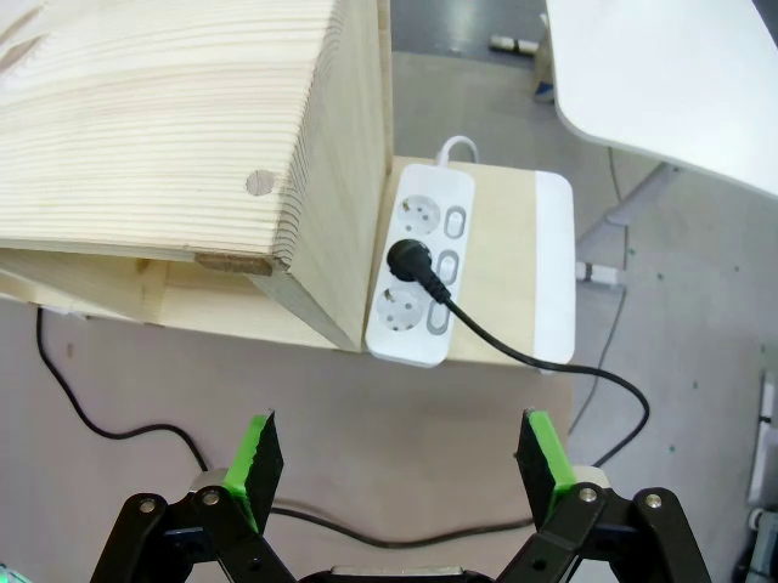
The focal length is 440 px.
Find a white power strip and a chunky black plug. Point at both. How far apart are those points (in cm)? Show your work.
White power strip: at (409, 327), depth ≈ 35.5 cm
Chunky black plug: at (409, 258), depth ≈ 34.6 cm
Offset in the image plane ≈ 5.5 cm
Depth offset = 35.5 - 34.6 = 0.9 cm
Total distance = sqrt(offset in the image plane^2 + depth offset^2) = sqrt(5.5^2 + 0.9^2) = 5.6 cm
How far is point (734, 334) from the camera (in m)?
1.309
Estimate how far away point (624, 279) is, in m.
1.343
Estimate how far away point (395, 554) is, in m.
0.399
